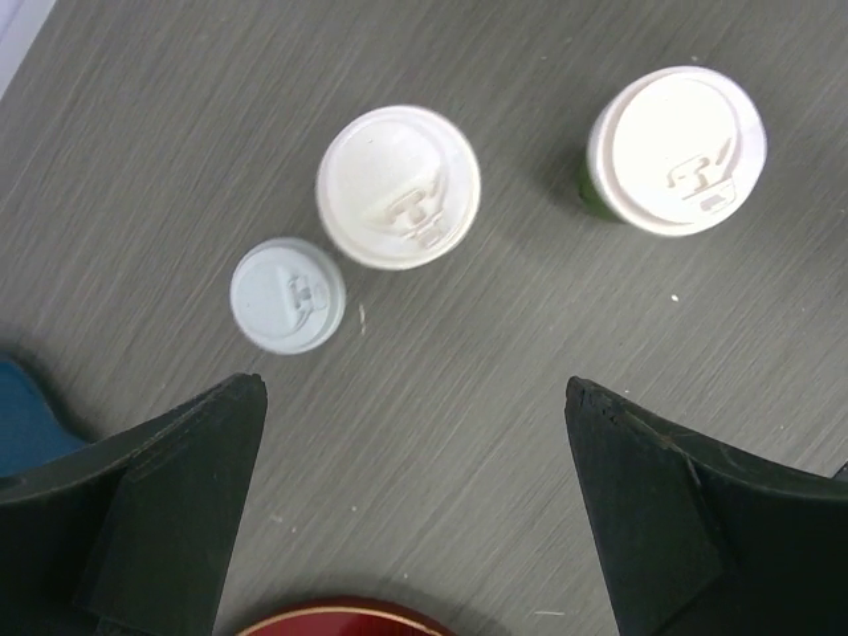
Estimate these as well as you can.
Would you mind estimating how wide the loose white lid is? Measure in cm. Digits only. 8.7
